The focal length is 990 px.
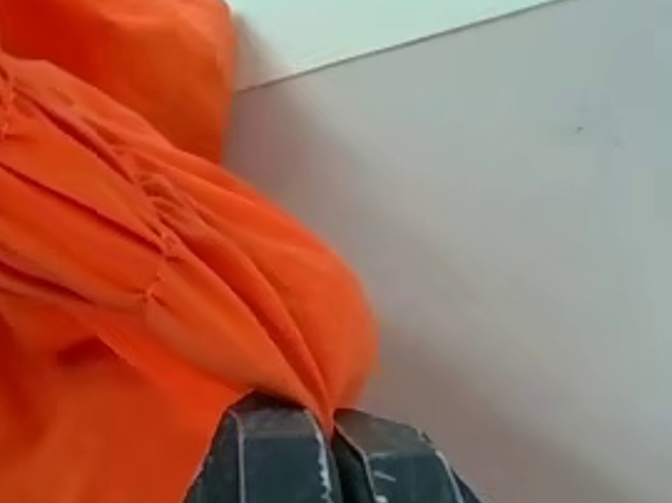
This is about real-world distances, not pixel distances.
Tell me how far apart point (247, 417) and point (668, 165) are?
163 mm

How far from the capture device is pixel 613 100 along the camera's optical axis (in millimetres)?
246

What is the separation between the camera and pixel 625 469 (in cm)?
16.7

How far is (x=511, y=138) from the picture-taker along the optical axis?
257mm

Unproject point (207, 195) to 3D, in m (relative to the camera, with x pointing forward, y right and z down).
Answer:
(0.107, -0.014, -0.006)

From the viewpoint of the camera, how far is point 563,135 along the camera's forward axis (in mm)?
246

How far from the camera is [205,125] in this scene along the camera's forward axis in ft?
0.919

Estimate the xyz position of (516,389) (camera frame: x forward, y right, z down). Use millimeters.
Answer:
(192, 34, 27)

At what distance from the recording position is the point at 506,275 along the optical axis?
21.8cm

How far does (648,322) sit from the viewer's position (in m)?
0.189

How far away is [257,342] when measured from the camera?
94 millimetres

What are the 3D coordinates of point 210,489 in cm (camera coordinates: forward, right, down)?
(7.0, -0.9, 1.7)

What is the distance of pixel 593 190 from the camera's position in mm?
224
